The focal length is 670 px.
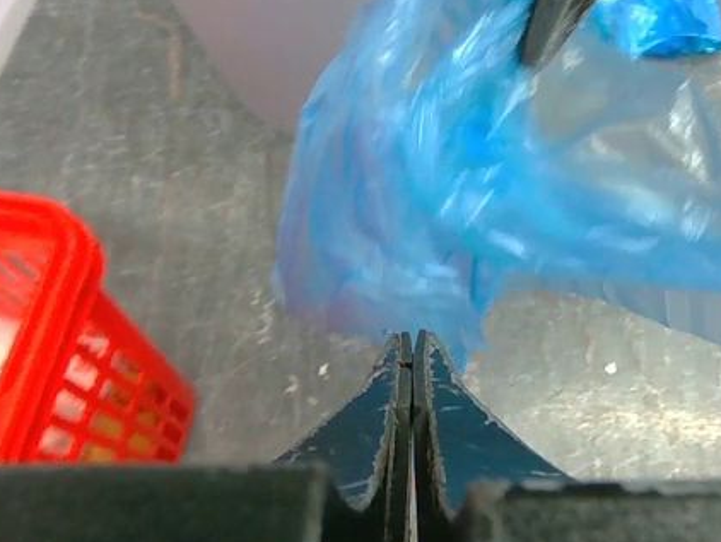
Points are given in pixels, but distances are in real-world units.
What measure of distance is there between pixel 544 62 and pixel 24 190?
520 millimetres

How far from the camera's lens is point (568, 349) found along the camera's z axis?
0.47m

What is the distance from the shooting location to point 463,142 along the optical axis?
0.17 metres

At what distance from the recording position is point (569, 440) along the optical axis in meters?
0.45

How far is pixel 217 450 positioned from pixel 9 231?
238 mm

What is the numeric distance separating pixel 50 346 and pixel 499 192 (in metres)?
0.18

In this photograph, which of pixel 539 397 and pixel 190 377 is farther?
pixel 190 377

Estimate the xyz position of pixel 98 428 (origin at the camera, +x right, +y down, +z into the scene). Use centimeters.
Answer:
(-12.7, 7.7, 33.8)

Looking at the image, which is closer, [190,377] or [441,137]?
[441,137]

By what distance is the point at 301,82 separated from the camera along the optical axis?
483 mm

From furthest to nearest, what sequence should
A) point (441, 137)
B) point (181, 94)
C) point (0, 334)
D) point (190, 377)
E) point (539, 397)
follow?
point (181, 94), point (190, 377), point (539, 397), point (0, 334), point (441, 137)

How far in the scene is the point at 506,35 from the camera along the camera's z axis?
0.16 m

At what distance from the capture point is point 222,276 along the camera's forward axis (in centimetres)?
52.3

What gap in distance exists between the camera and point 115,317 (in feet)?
1.10

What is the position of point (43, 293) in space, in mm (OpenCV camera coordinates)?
(-119, 8, 263)

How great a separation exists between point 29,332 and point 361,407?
0.20m

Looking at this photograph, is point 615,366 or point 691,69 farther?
point 691,69

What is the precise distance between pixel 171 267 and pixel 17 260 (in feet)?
0.71

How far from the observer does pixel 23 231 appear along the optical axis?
0.936 feet

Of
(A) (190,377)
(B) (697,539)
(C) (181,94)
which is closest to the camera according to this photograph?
(B) (697,539)

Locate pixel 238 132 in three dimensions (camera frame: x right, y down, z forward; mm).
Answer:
(-101, -116, 569)

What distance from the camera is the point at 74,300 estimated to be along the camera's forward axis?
0.27 m
